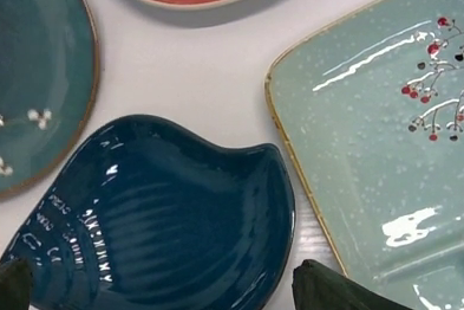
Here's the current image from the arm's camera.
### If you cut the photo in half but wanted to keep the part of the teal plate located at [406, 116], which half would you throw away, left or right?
Left.

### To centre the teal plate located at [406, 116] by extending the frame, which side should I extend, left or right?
Right.

